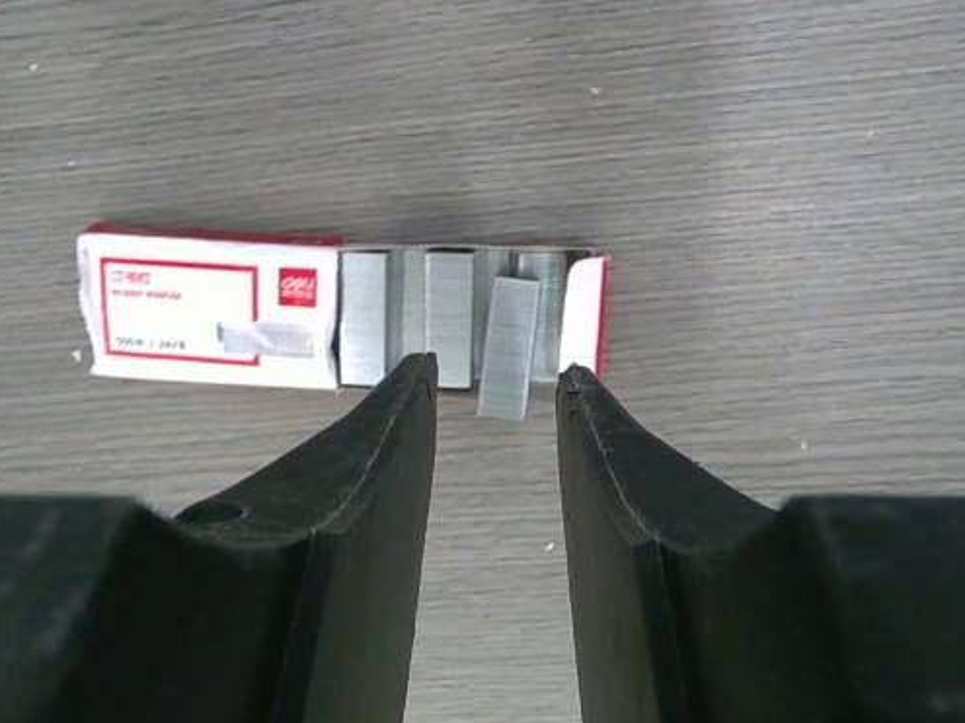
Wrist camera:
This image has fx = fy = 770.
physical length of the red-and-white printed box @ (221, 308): 2.6 inches
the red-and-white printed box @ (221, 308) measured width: 1.5 inches
